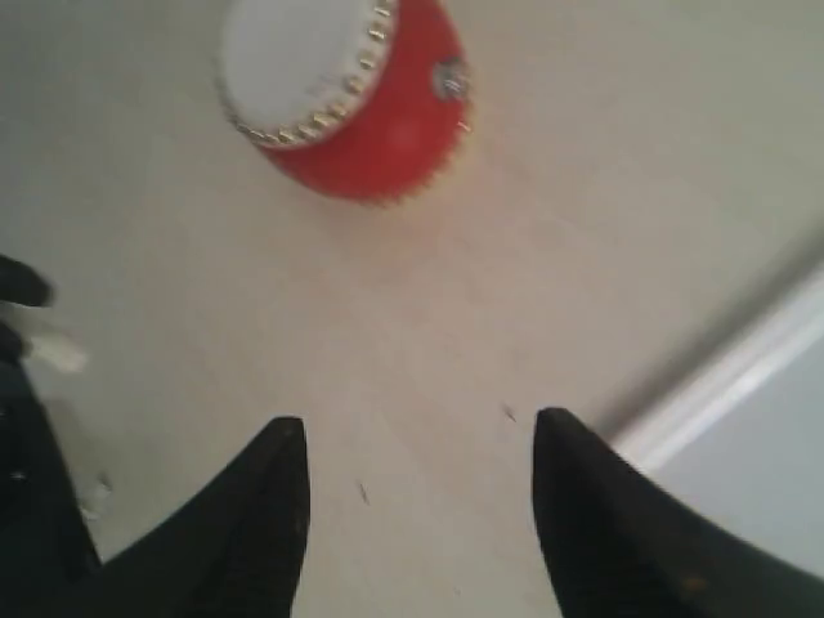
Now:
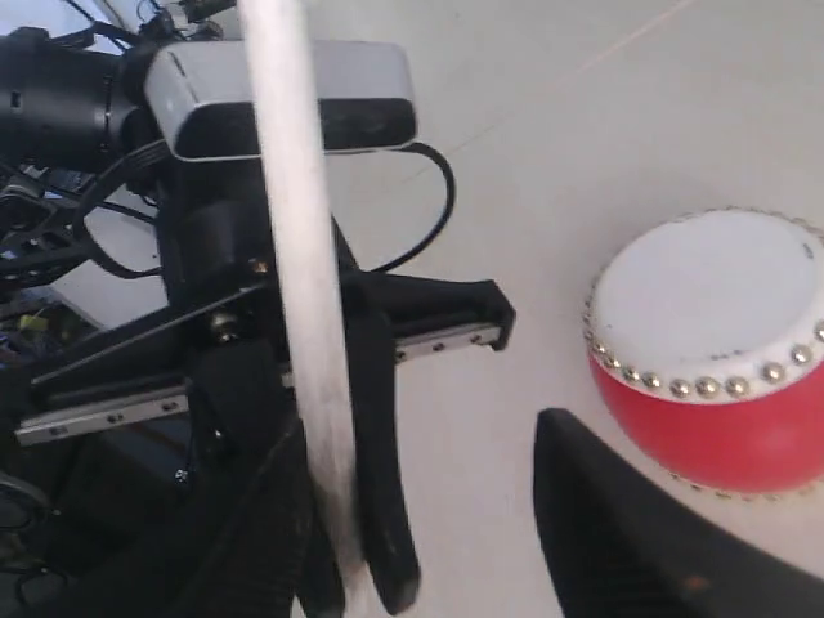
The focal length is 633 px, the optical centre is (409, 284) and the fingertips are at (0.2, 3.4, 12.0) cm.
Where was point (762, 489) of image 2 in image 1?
[420, 179]
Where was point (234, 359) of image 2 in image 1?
out of view
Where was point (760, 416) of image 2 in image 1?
[385, 109]
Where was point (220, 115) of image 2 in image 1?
out of view
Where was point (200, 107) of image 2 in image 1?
out of view
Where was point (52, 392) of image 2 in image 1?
out of view
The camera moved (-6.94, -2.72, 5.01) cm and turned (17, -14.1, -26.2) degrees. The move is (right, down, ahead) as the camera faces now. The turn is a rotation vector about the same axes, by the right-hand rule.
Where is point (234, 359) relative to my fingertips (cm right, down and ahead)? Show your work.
Match in image 1: out of view, so can't triangulate
Depth by eye ≈ 17.3 cm
Right of the camera = (x − centre x) × depth / focal length = (234 − 409) × 17.3 / 633 = -4.8 cm
Down from the camera = (y − centre y) × depth / focal length = (359 − 284) × 17.3 / 633 = 2.0 cm
Offset = (right, down, depth) − fingertips = (-4.8, 2.0, 17.3) − (0.2, 3.4, 12.0) = (-5.0, -1.4, 5.3) cm
Is that point where the fingertips would close? no
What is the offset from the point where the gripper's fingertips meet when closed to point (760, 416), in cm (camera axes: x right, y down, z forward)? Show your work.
Match in image 1: (385, 109)
Lens distortion: small
With the camera's turn undone = (385, 109) rotated by (-17, 14.1, 26.2) degrees = (574, 336)
Shift in x = 574 − 760 = -186 px
Pixels from centre = 574 − 409 = 165 px
Depth = (focal length × move right − pixels from centre × move ahead) / shift = (633 × (-6.94) − 165 × 5.01) / (-186) = (-4393.02 − 826.65) / (-186) = -5219.67 / (-186) = 28.1 cm
Right of the camera ≈ 15.4 cm
Down from the camera ≈ 5.8 cm
Offset = (right, down, depth) − fingertips = (15.4, 5.8, 28.1) − (0.2, 3.4, 12.0) = (15.2, 2.4, 16.1) cm
Is that point where the fingertips would close? no
